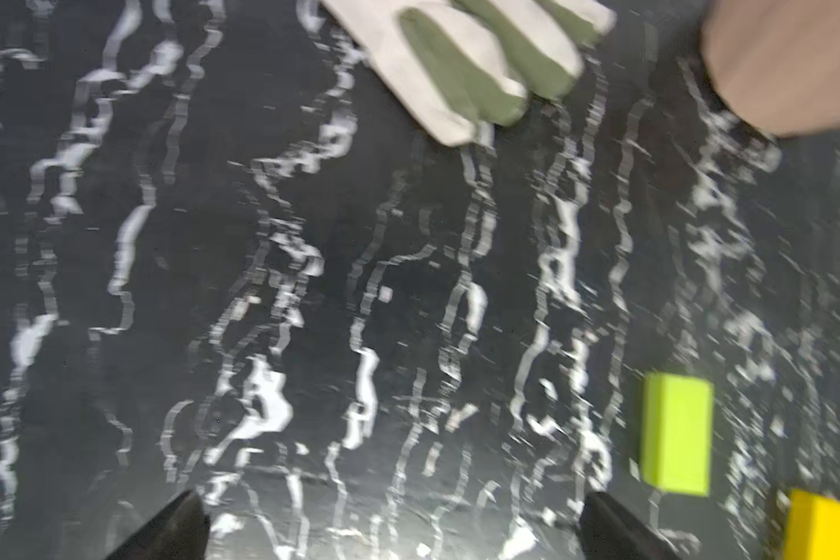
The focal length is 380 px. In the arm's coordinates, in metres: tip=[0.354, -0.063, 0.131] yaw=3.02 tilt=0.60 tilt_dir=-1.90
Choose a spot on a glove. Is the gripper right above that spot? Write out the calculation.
Glove: pixel (434, 52)
Spot straight below the gripper: (369, 420)
Gap right in the picture: about 0.038 m
Gap up in the picture: about 0.204 m
Picture right, in the arm's axes = (cos(yaw), sin(yaw)) = (cos(3.02), sin(3.02)) = (-0.993, 0.121)
Picture up, in the arm's axes = (-sin(yaw), cos(yaw)) = (-0.121, -0.993)
Move = gap right * picture right + gap up * picture up = 0.038 * (-0.993, 0.121) + 0.204 * (-0.121, -0.993) = (-0.062, -0.198) m
Target = tip + move = (0.354, -0.063) + (-0.062, -0.198) = (0.292, -0.261) m
Length of the move = sqrt((-0.062)^2 + (-0.198)^2) = 0.207 m
Lined up (within 0.02 m)? 0.207 >= 0.02, so no
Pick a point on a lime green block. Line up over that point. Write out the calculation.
Lime green block: pixel (679, 398)
Spot straight below the gripper: (369, 420)
Gap right in the picture: about 0.178 m
Gap up in the picture: about 0.011 m
Picture right, in the arm's axes = (cos(yaw), sin(yaw)) = (cos(3.02), sin(3.02)) = (-0.993, 0.121)
Picture up, in the arm's axes = (-sin(yaw), cos(yaw)) = (-0.121, -0.993)
Move = gap right * picture right + gap up * picture up = 0.178 * (-0.993, 0.121) + 0.011 * (-0.121, -0.993) = (-0.178, 0.011) m
Target = tip + move = (0.354, -0.063) + (-0.178, 0.011) = (0.176, -0.052) m
Length of the move = sqrt((-0.178)^2 + 0.011^2) = 0.178 m
Lined up before moving (within 0.02 m)? 0.178 >= 0.02, so no
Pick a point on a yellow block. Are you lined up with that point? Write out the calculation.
Yellow block: pixel (823, 522)
Spot straight below the gripper: (369, 420)
Gap right in the picture: about 0.266 m
Gap up in the picture: about -0.059 m
Picture right, in the arm's axes = (cos(yaw), sin(yaw)) = (cos(3.02), sin(3.02)) = (-0.993, 0.121)
Picture up, in the arm's axes = (-sin(yaw), cos(yaw)) = (-0.121, -0.993)
Move = gap right * picture right + gap up * picture up = 0.266 * (-0.993, 0.121) + (-0.059) * (-0.121, -0.993) = (-0.257, 0.091) m
Target = tip + move = (0.354, -0.063) + (-0.257, 0.091) = (0.097, 0.028) m
Length of the move = sqrt((-0.257)^2 + 0.091^2) = 0.273 m
Lined up (within 0.02 m)? 0.273 >= 0.02, so no
